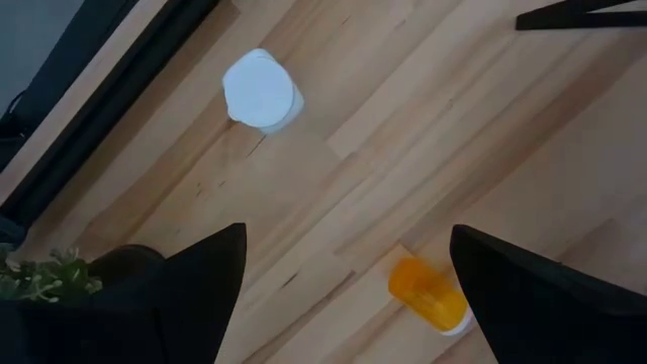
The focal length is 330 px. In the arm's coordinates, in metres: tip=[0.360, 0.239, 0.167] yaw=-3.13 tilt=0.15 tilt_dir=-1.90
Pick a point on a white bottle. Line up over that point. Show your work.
White bottle: pixel (261, 91)
Going straight down, the gripper lands at: (328, 164)
Error right in the image ≈ -0.041 m
Error up in the image ≈ 0.054 m
Image right, in the arm's axes = (cos(yaw), sin(yaw)) = (cos(-3.13), sin(-3.13)) = (-1.000, -0.012)
Image up, in the arm's axes = (-sin(yaw), cos(yaw)) = (0.012, -1.000)
Move = error right × image right + error up × image up = -0.041 × (-1.000, -0.012) + 0.054 × (0.012, -1.000) = (0.042, -0.054) m
Goal = tip + move = (0.360, 0.239) + (0.042, -0.054) = (0.402, 0.185) m
Length of the move = √(0.042² + (-0.054)²) = 0.068 m
Lined up before moving (within 0.02 m)? 0.068 ≥ 0.02, so no
